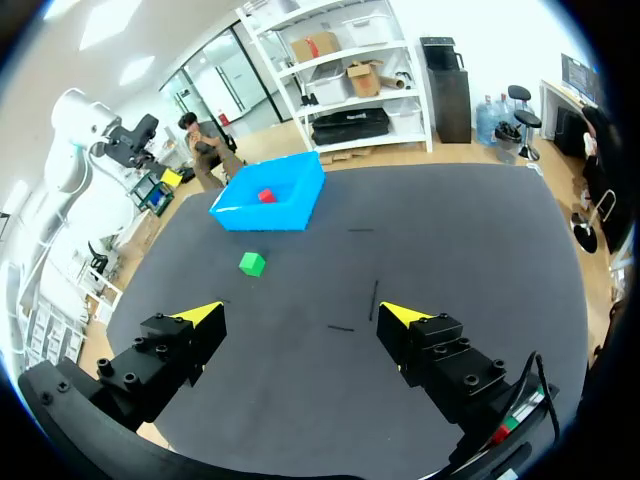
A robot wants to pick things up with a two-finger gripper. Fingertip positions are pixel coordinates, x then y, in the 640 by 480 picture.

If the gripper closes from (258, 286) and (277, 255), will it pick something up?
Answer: No

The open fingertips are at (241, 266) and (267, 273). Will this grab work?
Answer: Yes

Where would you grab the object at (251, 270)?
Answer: [[245, 277], [263, 255]]

